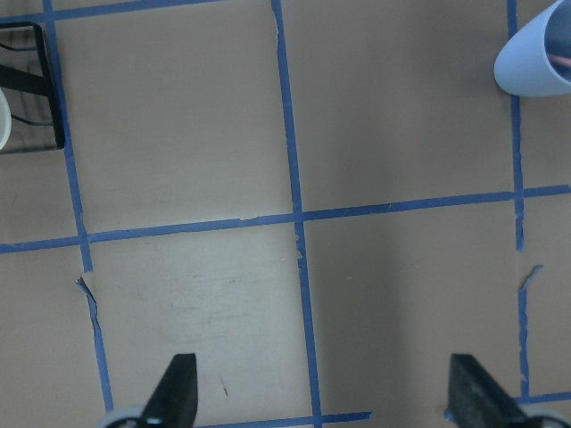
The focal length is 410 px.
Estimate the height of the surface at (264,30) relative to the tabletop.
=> approximately 0.0 cm
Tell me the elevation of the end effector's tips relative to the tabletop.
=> approximately 29.7 cm
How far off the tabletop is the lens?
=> approximately 45.0 cm
